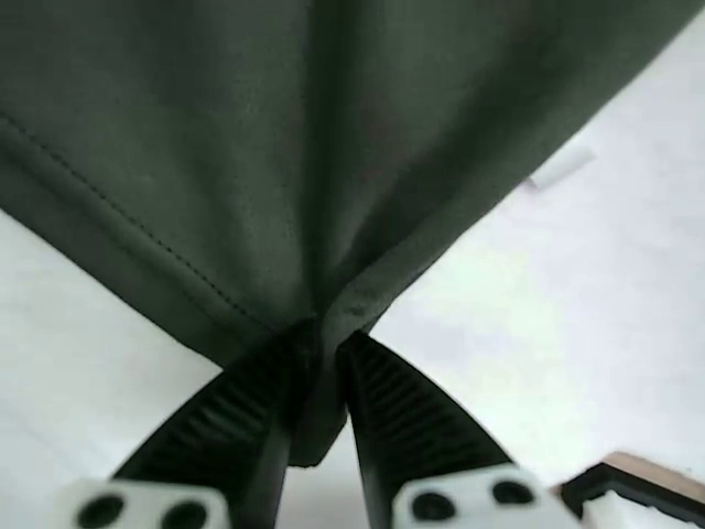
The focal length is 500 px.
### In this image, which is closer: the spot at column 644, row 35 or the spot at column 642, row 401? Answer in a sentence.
The spot at column 644, row 35 is nearer the lens.

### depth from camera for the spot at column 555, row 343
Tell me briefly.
Somewhere near 0.132 m.

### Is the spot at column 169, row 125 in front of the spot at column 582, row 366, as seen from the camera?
yes

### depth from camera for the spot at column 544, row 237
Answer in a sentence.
I'd estimate 0.121 m.

